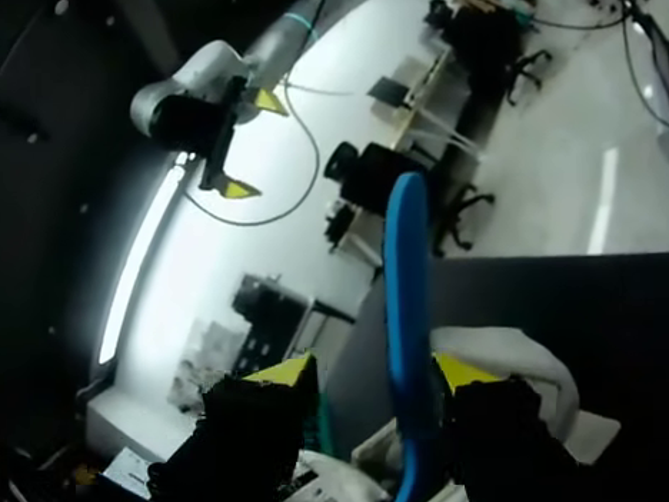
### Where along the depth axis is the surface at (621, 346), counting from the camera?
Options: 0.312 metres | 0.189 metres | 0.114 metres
0.114 metres

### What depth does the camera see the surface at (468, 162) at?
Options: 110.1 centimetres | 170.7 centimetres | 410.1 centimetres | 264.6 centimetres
264.6 centimetres

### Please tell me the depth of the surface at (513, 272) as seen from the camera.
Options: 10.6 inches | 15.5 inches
10.6 inches

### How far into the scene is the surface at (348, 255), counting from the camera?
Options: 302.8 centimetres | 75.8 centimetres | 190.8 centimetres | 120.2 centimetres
302.8 centimetres

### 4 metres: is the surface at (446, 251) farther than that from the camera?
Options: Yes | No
No

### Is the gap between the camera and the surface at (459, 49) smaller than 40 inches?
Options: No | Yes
No

